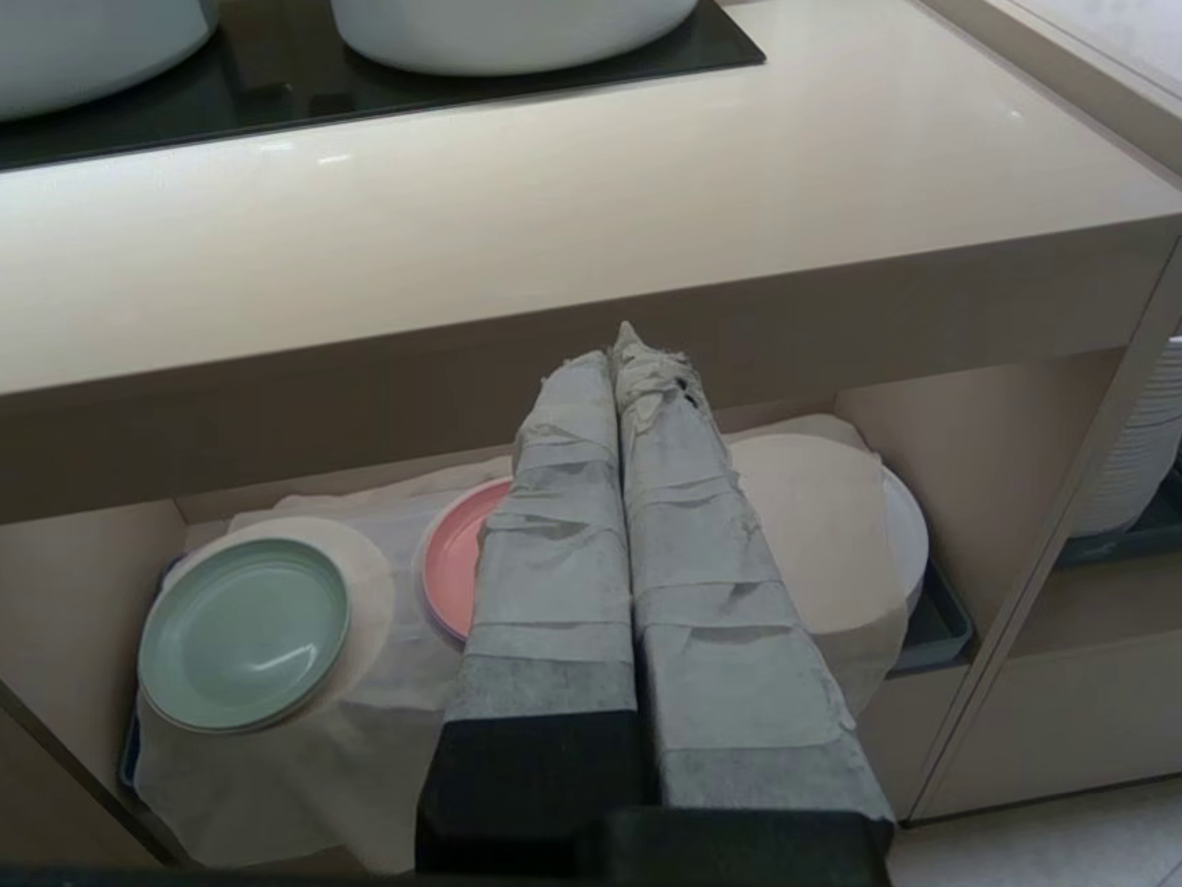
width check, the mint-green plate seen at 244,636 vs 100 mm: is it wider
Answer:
Yep.
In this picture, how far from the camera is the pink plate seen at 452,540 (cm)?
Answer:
84.0 cm.
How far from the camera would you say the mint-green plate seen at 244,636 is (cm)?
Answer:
78.7 cm.
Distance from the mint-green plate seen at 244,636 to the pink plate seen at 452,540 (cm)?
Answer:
21.1 cm.
